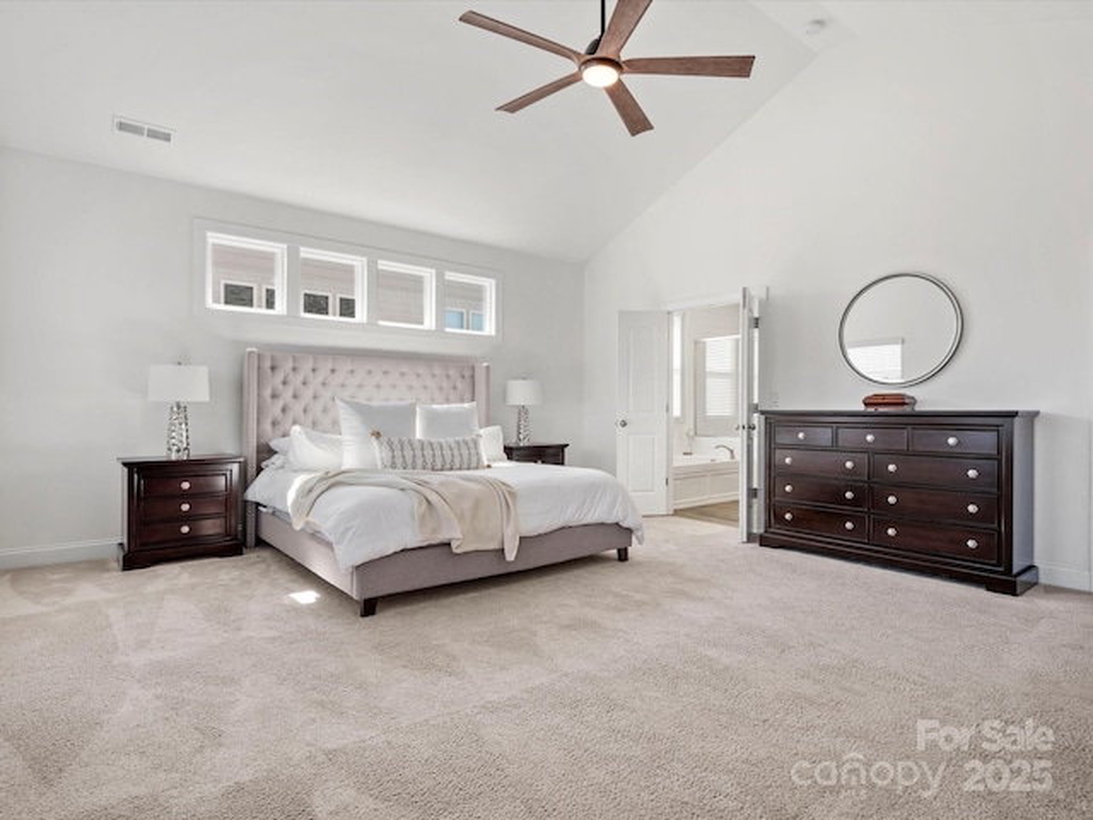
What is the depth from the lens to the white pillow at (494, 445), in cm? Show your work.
Edge pixels: (488, 426), (496, 463)
Actual size parallel to the image plane ≈ 33.5 cm
Size in pixels = √((496 − 488)² + (463 − 426)²) = 38 px
Focal length ≈ 630 px
Distance = focal length × actual size ÷ size in pixels = 630 × 33.5 ÷ 38 = 555.4 cm
